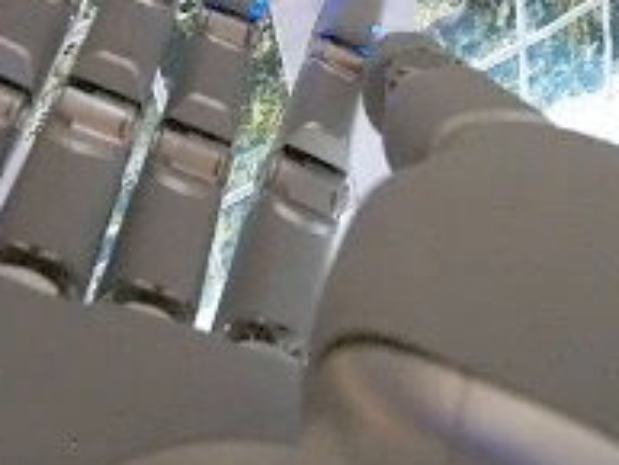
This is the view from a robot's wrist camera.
Measure how far the surface at (498, 27) and the surface at (534, 17) are from each other. 51 mm
Measure how far the surface at (617, 88) and the surface at (299, 43) are from each other. 463 mm
Measure how far the surface at (514, 27) and the surface at (530, 33) are from each other. 28 mm
